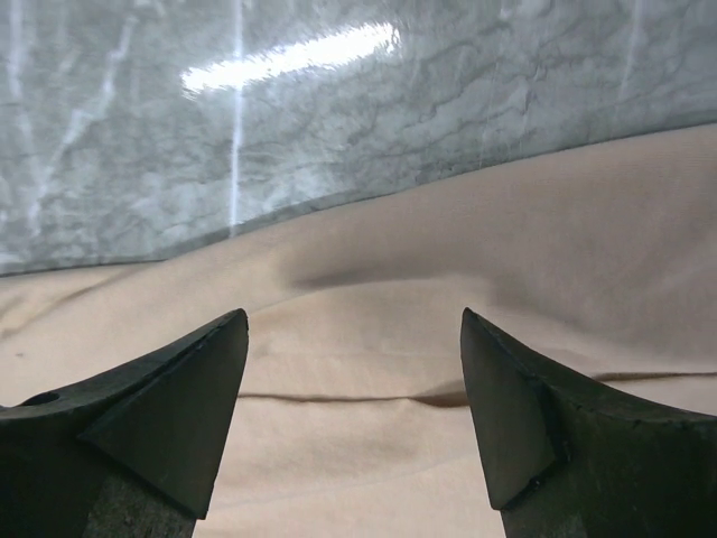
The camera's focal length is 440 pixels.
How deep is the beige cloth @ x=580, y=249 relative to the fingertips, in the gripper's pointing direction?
19 mm.
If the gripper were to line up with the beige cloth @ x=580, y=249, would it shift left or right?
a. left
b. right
b
